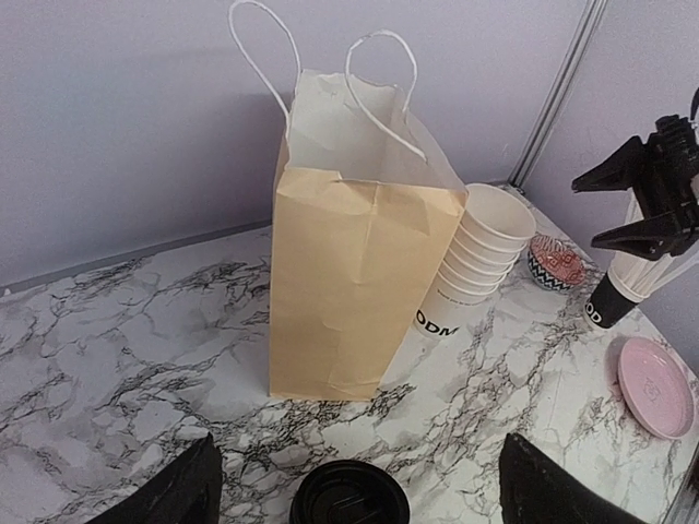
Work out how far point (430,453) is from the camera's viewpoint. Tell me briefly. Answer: Roughly 359 millimetres from the viewpoint.
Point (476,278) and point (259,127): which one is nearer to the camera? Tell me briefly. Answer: Point (476,278), by the look of it.
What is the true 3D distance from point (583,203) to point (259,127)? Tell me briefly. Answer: approx 730 millimetres
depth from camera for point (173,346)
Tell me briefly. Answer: 386 millimetres from the camera.
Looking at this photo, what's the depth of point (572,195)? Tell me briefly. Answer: 772 millimetres or so.
